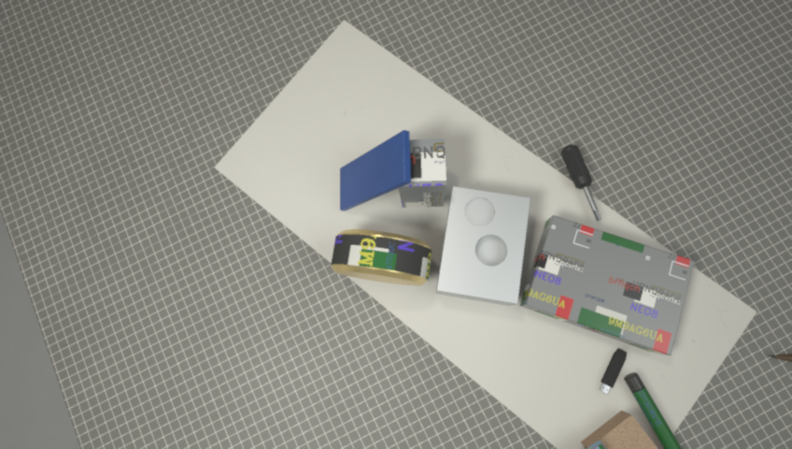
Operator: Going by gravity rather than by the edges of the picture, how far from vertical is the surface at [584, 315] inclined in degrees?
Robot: 90°.
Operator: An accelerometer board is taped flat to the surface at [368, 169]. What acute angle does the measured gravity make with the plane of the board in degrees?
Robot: 36°.
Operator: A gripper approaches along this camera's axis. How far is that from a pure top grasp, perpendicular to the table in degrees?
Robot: 12°.
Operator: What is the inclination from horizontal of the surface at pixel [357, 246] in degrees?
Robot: 24°.
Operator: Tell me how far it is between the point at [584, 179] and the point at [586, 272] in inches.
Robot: 4 in.
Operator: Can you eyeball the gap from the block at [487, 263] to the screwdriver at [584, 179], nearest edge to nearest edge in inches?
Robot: 2 in.
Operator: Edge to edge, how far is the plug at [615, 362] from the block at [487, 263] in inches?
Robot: 4 in.
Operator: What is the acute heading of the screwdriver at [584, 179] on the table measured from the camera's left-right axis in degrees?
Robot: 72°.
